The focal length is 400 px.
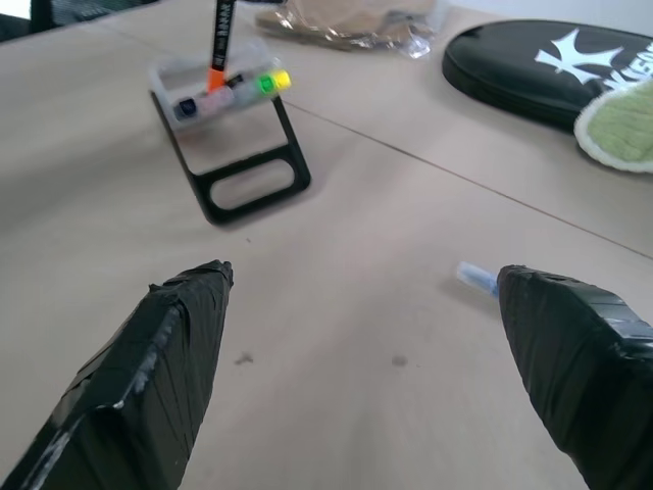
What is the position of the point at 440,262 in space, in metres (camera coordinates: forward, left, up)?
(0.240, -0.071, -0.011)

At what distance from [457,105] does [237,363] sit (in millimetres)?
312

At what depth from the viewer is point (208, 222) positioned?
261 mm

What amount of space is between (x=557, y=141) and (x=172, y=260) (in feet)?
1.03

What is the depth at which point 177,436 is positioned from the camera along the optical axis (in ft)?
0.22

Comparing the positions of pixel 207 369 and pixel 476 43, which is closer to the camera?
pixel 207 369

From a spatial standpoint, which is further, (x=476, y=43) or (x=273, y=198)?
(x=476, y=43)

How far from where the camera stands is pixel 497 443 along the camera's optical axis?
0.17 meters

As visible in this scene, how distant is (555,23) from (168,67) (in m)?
0.44

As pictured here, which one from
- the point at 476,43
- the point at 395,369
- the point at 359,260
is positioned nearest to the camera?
the point at 395,369

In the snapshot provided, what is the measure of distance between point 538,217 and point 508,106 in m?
0.14

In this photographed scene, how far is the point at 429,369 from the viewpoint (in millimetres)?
193

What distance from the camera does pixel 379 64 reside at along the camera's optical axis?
439mm

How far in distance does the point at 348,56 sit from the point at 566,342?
0.45 meters

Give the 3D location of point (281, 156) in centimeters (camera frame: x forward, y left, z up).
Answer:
(27.2, 2.7, 5.9)

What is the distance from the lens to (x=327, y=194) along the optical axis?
28.3 centimetres

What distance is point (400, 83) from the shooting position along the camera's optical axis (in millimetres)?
410

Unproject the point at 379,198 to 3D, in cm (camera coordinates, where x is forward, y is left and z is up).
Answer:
(28.2, -4.0, 3.2)

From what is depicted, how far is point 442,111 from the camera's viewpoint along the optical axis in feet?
1.20

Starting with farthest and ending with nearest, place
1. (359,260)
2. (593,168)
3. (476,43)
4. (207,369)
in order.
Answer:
(476,43) → (593,168) → (359,260) → (207,369)

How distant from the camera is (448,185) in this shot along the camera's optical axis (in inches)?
11.52

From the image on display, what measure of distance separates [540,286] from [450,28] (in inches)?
20.85
